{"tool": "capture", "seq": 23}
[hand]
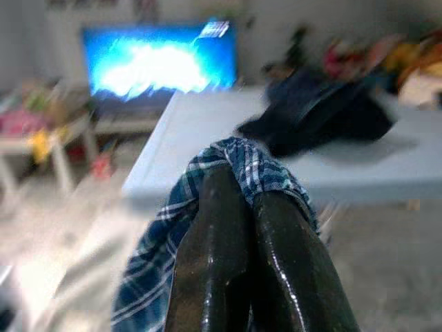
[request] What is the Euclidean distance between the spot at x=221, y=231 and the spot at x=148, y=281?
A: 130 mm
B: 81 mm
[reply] B
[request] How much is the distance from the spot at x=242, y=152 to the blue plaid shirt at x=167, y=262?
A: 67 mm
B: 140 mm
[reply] A
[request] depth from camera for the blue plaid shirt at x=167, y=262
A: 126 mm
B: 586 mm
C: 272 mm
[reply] A
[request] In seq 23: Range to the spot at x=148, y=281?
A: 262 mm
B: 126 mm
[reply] B
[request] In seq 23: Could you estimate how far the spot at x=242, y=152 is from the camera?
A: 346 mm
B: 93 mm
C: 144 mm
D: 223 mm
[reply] B
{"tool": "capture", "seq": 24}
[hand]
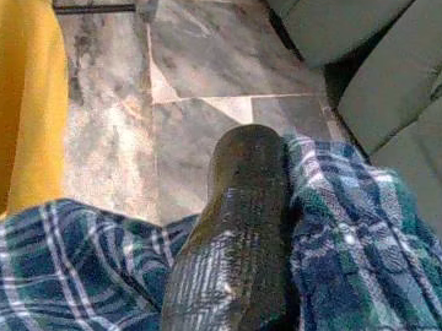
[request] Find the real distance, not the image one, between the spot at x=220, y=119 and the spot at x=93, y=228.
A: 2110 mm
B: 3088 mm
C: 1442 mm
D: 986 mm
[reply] D
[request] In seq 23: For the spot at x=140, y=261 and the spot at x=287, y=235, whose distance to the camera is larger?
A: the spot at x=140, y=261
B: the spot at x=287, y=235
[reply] A
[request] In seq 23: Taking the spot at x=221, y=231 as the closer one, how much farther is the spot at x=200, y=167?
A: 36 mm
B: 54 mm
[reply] B
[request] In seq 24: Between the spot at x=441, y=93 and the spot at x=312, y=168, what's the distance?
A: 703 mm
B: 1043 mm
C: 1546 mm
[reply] B
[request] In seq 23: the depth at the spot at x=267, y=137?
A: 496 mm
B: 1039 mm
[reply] A
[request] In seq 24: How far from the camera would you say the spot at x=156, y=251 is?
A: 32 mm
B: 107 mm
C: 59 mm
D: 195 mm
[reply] B
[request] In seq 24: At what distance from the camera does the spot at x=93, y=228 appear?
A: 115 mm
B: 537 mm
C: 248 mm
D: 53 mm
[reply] A
